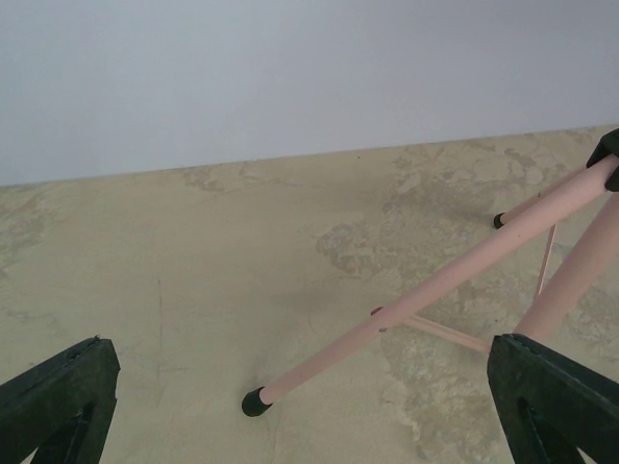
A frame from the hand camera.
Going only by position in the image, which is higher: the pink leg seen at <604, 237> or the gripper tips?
the pink leg seen at <604, 237>

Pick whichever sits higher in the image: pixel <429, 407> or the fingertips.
the fingertips

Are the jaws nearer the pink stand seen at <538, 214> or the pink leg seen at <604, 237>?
the pink stand

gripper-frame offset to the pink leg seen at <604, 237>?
right: 160 mm, down: 30 mm, forward: 117 mm

